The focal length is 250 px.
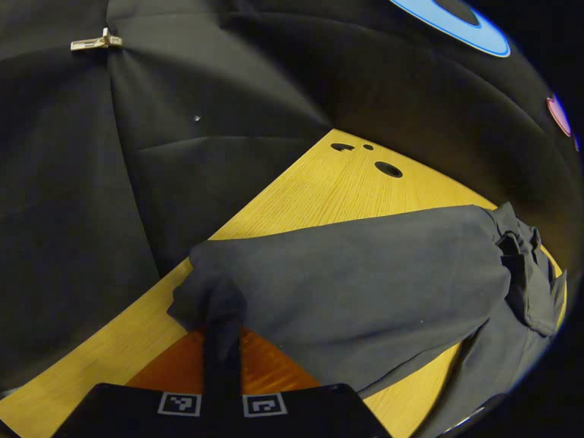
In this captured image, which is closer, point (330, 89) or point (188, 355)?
point (188, 355)

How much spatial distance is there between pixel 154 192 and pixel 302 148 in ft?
1.16

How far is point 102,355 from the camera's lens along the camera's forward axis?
9.5 centimetres

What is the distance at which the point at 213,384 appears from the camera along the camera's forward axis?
73 millimetres

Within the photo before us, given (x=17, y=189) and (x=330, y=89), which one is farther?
(x=330, y=89)

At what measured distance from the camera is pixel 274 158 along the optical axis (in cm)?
55.2

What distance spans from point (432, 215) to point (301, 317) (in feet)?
0.89

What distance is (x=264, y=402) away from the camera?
62 mm

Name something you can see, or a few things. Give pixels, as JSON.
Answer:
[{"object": "bunched shoulder", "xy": [528, 279]}]

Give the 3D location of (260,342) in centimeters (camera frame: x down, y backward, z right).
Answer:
(7.7, -11.7, -1.3)

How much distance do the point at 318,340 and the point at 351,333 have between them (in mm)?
27

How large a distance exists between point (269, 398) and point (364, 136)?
1.870 ft

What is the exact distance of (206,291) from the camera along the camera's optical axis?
0.509 feet

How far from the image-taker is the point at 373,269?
0.710ft

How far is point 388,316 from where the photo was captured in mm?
175

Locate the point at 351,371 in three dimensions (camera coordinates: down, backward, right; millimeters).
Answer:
(113, -131, 49)

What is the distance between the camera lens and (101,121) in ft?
0.95

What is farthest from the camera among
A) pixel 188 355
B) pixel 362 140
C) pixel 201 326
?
pixel 362 140
